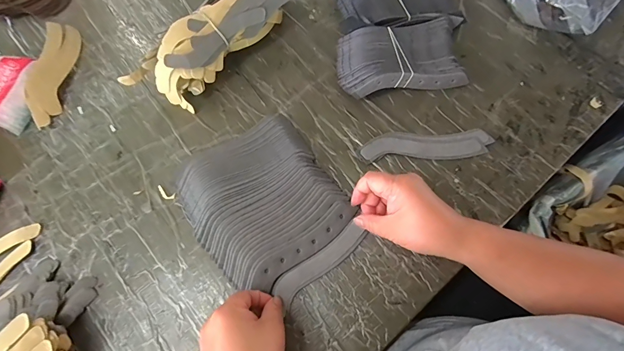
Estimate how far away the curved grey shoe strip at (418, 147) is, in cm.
43.4
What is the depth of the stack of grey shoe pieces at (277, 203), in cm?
40.2
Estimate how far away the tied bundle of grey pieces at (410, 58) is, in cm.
46.6
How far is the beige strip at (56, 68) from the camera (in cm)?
48.0
